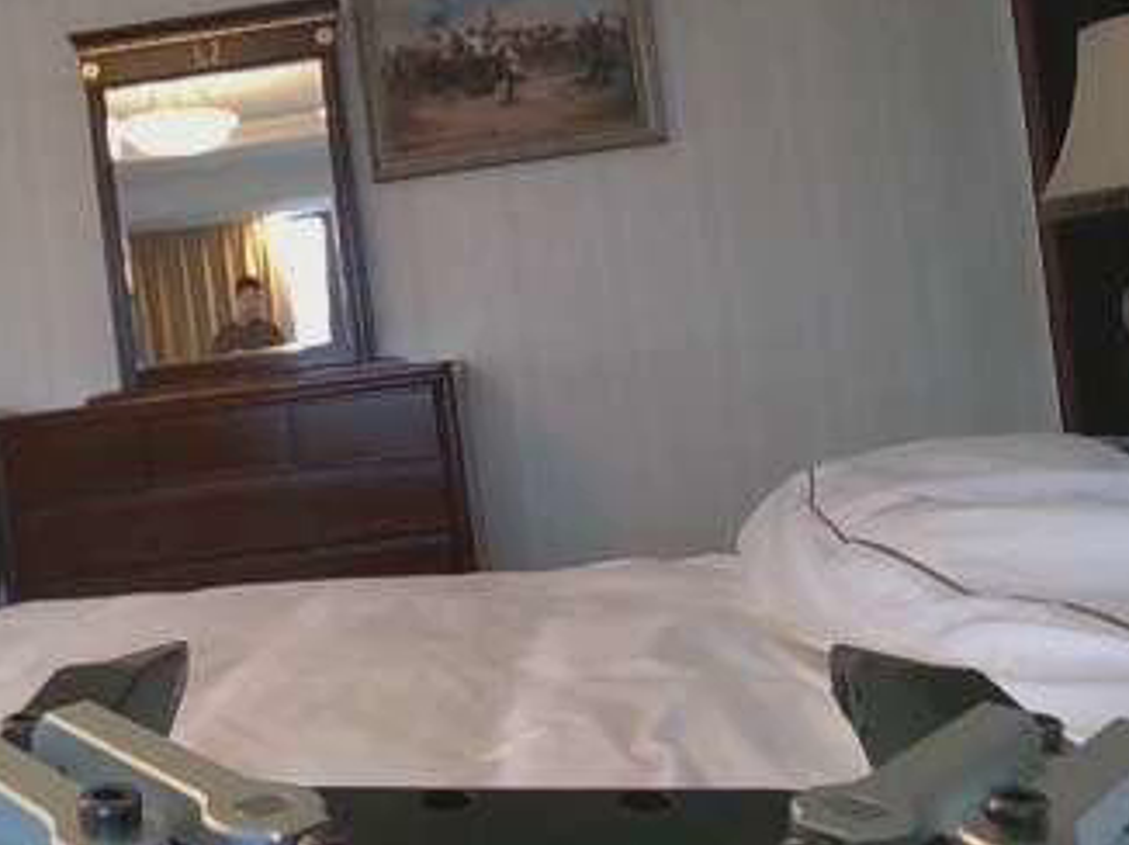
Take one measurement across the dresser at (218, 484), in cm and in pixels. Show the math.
Real size ≈ 108.7 cm
Opposite edges: (0, 504), (462, 462)
Apparent size = √((462 - 0)² + (504 - 462)²) = 464 px
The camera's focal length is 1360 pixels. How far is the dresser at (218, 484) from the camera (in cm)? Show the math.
Depth = focal length · real size / apparent size = 1360 · 108.7 / 464 = 318.6 cm
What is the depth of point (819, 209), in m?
3.414
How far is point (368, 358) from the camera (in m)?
3.480
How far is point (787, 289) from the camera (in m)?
3.421
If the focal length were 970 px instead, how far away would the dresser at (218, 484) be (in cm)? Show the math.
Depth = focal length · real size / apparent size = 970 · 108.7 / 464 = 227.2 cm
